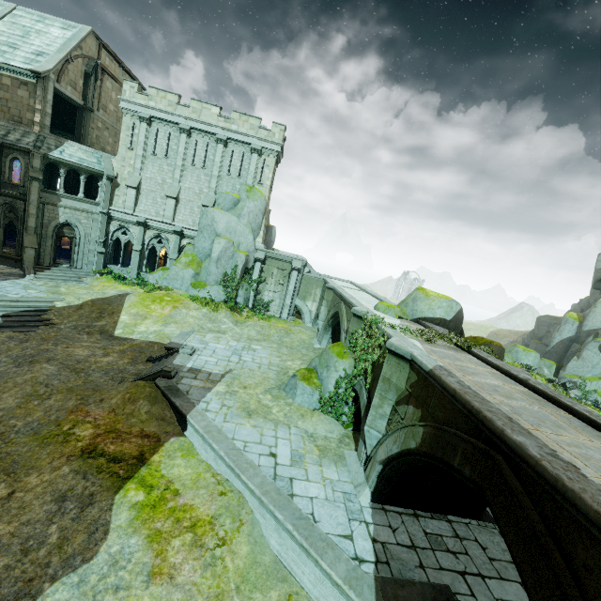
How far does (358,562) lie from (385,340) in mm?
6404

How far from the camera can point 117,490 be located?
897 cm

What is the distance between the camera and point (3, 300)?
702 inches

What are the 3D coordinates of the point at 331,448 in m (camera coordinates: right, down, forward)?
(1.23, 5.80, 11.78)

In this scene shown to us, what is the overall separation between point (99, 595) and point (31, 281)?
23.6 metres

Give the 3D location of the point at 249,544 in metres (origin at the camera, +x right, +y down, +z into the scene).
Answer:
(-1.40, 6.68, 8.23)

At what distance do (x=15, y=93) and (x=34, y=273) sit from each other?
44.6 ft

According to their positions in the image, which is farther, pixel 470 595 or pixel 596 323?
pixel 596 323

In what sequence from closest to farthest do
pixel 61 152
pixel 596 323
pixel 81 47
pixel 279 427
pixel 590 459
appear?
1. pixel 590 459
2. pixel 279 427
3. pixel 61 152
4. pixel 81 47
5. pixel 596 323

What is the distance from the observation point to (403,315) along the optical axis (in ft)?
54.7

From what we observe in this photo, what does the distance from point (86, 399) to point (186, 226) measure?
59.8 ft

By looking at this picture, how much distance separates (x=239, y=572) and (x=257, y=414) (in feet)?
18.2

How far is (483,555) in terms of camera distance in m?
8.66

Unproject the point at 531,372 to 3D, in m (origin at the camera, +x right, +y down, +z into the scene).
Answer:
(24.07, 7.50, 31.38)

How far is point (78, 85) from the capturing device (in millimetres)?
25797

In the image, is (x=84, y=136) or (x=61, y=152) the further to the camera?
(x=84, y=136)

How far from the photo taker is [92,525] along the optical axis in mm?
8055

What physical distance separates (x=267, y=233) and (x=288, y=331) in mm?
11508

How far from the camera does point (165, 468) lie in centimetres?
1004

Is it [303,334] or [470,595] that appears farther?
[303,334]

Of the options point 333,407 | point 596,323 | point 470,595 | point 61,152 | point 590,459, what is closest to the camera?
point 590,459

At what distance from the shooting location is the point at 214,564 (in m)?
7.66

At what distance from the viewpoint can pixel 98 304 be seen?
20.5 metres
